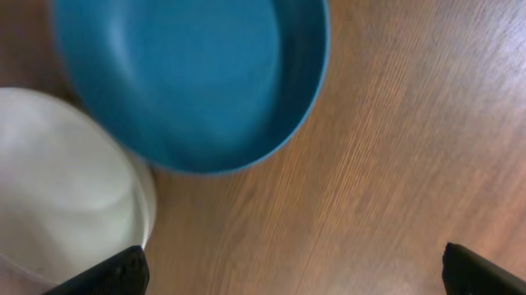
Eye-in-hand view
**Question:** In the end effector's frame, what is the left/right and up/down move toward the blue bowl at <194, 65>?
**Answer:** 0.082 meters to the left / 0.035 meters up

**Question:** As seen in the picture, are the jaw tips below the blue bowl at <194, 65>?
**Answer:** yes

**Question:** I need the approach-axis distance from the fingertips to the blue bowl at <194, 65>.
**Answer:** ~0.191 meters

